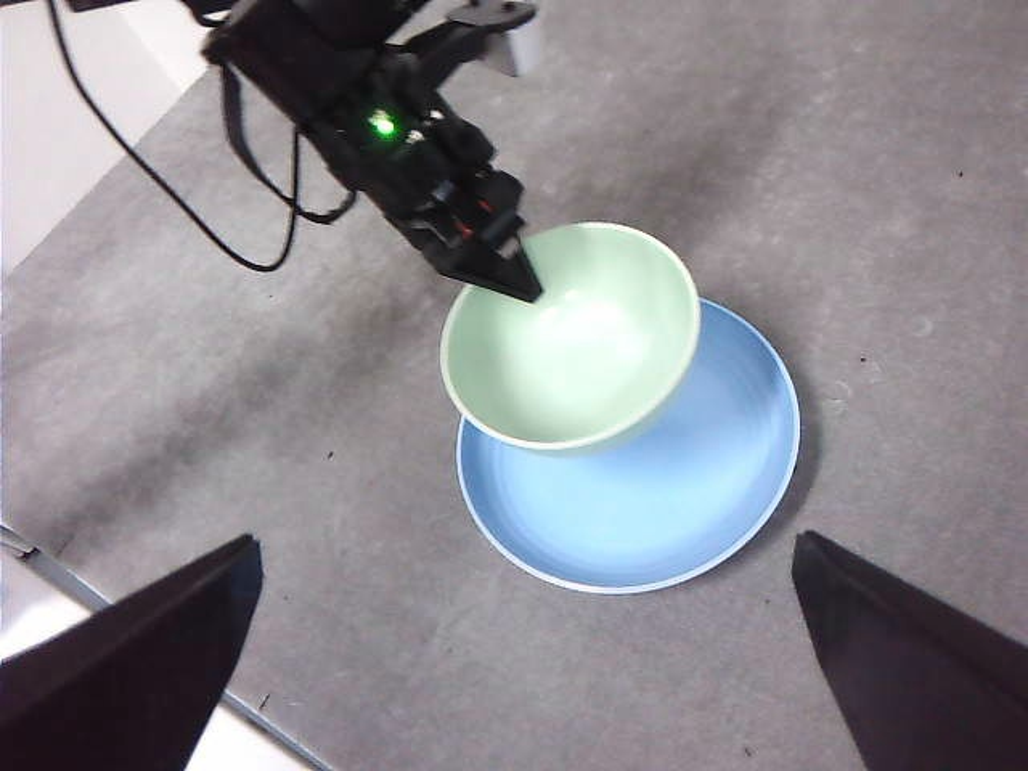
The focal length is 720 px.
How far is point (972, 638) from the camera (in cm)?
8.6
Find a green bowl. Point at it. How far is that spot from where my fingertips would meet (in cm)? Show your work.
Where the fingertips would meet: pixel (532, 557), depth: about 12.3 cm
Green bowl: pixel (562, 373), depth: about 41.3 cm
Ahead = object depth - fingertip depth = 41.3 - 12.3 = 29.0 cm
Right of the fingertips: about 2.0 cm
Down from the fingertips: about -3.5 cm
Total distance = sqrt(ahead^2 + right^2 + down^2) = sqrt(29.0^2 + 2.0^2 + (-3.5)^2) = 29.3 cm
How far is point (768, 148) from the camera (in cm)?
53.0
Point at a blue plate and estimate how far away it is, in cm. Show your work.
Location: (640, 514)
Edges: (492, 542), (793, 391)
Span in the image = sqrt((793 - 492)^2 + (542 - 391)^2) = 337 px
True span: about 18.6 cm
Depth = focal length * true span / span in the image = 720 * 18.6 / 337 = 39.7 cm
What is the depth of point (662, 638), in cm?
37.6
